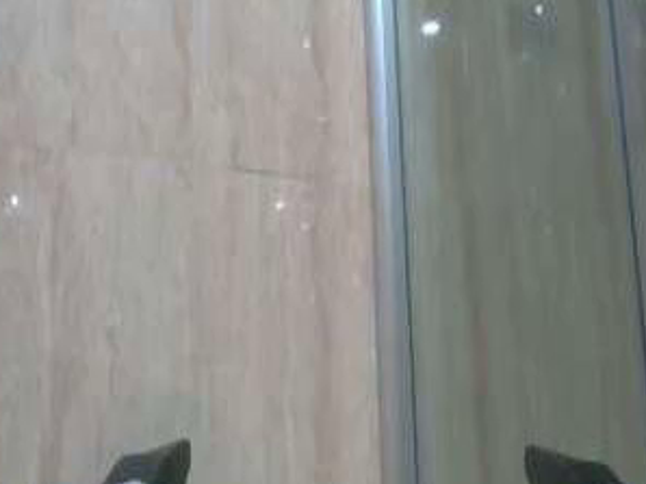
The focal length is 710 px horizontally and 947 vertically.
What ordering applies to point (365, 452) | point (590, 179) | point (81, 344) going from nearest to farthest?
1. point (590, 179)
2. point (81, 344)
3. point (365, 452)

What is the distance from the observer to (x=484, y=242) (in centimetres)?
78.3

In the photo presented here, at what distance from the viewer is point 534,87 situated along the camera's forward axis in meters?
0.731

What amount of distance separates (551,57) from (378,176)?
0.922ft

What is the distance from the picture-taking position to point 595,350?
2.094 ft

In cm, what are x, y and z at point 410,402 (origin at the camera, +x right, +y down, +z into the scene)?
(10.7, 15.0, 87.3)

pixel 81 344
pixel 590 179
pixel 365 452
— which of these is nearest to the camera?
pixel 590 179

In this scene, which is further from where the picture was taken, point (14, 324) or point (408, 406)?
point (408, 406)

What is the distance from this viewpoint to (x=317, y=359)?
0.864 meters

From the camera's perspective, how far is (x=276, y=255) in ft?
2.837

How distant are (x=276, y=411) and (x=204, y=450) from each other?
0.092 metres

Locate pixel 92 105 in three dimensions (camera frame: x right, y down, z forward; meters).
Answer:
(-0.265, -0.116, 0.796)

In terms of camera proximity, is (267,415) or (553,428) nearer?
(553,428)

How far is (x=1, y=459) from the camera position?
0.698m

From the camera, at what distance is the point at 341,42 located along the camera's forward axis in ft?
3.136

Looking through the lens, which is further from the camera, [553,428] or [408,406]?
[408,406]

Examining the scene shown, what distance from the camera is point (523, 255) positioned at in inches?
28.61

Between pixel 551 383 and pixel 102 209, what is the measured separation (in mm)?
496

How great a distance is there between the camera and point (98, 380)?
0.750 m

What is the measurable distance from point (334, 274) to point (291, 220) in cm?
7.6

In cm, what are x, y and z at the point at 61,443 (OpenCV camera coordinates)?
(-27.2, 15.7, 72.5)

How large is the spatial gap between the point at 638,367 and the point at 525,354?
135 mm

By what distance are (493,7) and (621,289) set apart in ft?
0.989
